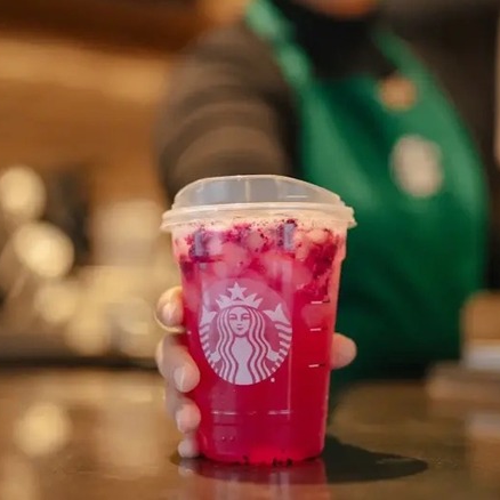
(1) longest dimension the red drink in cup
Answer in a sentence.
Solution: Measured along its longest side, the red drink in cup is about 15 cm.
